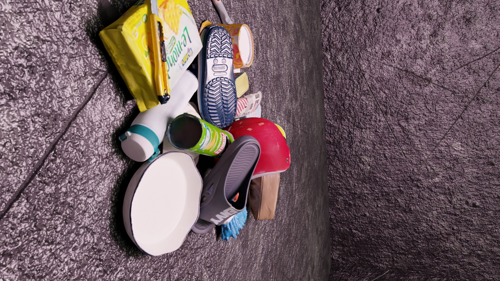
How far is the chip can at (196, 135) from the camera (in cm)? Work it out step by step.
Edge pixels: (169, 124), (225, 150)
Real size across the line of sight ≈ 13.1 cm
Apparent size = √((225 − 169)² + (150 − 124)²) = 62 px
Focal length ≈ 360 px
Depth = focal length × real size ÷ apparent size = 360 × 13.1 ÷ 62 = 76.1 cm
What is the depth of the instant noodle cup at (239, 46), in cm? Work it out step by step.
Edge pixels: (206, 20), (250, 65)
Real size across the line of sight ≈ 16.6 cm
Apparent size = √((250 − 206)² + (65 − 20)²) = 63 px
Depth = focal length × real size ÷ apparent size = 360 × 16.6 ÷ 63 = 94.9 cm
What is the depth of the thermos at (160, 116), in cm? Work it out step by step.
Edge pixels: (194, 75), (127, 155)
Real size across the line of sight ≈ 20.6 cm
Apparent size = √((194 − 127)² + (155 − 75)²) = 104 px
Depth = focal length × real size ÷ apparent size = 360 × 20.6 ÷ 104 = 71.3 cm
